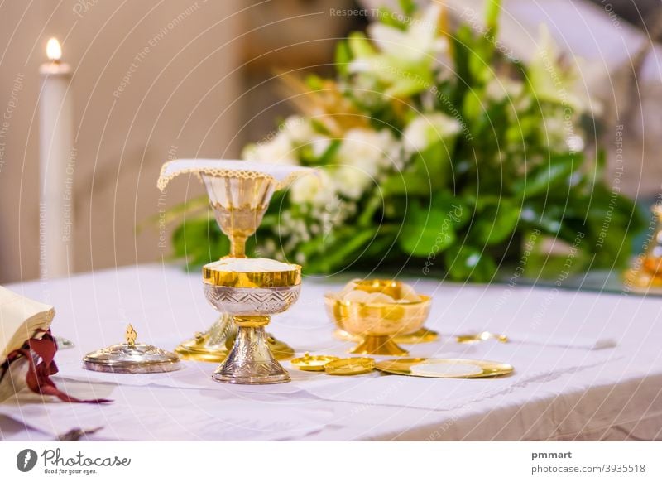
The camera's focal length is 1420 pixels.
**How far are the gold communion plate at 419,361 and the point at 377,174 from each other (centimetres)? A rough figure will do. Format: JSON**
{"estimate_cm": 86}

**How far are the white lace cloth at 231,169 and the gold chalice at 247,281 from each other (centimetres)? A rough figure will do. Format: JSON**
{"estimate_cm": 21}

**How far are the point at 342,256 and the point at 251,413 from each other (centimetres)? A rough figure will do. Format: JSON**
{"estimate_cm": 98}

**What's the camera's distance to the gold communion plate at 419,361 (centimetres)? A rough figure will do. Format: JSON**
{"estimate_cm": 159}

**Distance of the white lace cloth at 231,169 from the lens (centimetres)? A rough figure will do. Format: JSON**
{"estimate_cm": 164}

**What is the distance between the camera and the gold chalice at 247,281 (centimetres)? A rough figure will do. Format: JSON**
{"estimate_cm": 147}

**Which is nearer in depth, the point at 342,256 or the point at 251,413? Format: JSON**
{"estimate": "point at 251,413"}

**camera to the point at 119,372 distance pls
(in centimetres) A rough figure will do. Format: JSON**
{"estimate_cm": 151}

